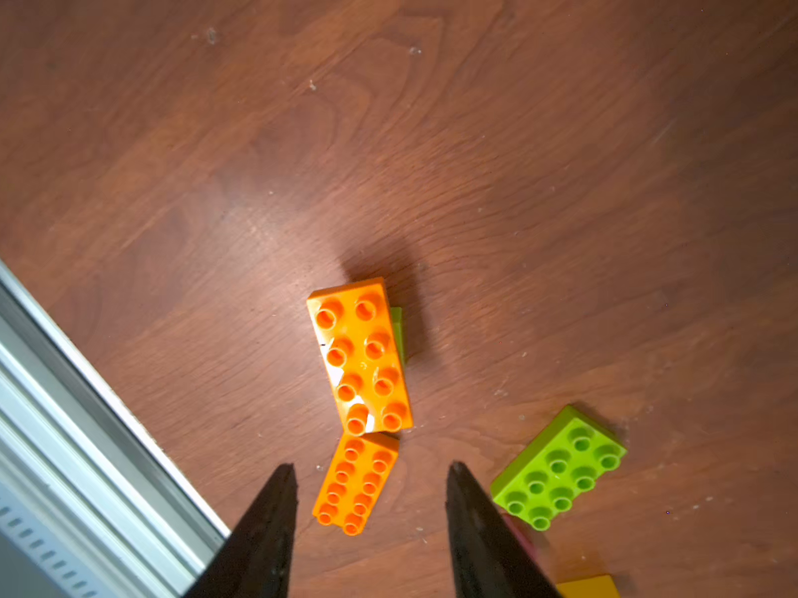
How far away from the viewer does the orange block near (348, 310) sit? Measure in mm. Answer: 139 millimetres
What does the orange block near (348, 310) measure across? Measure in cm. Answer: 3.2 centimetres
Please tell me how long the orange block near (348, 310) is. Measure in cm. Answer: 6.2 centimetres
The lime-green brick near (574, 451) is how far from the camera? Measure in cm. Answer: 16.3 centimetres
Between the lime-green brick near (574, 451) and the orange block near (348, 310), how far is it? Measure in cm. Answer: 12.9 centimetres
